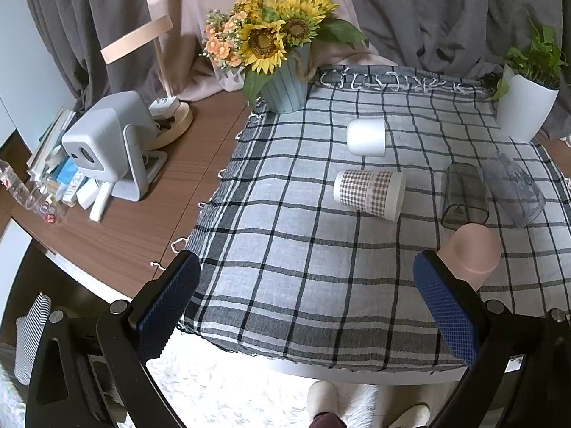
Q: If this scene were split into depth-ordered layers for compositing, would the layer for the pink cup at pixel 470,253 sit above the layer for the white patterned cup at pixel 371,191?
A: Yes.
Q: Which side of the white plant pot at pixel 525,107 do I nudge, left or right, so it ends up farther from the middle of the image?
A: Left.
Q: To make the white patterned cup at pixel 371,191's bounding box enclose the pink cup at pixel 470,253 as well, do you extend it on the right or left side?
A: Right.
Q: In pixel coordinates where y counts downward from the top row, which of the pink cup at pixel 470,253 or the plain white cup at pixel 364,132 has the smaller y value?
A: The plain white cup.
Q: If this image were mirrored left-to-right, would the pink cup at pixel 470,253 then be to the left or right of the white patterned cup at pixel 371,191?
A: Left.
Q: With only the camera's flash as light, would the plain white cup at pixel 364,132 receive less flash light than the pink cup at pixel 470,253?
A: Yes.
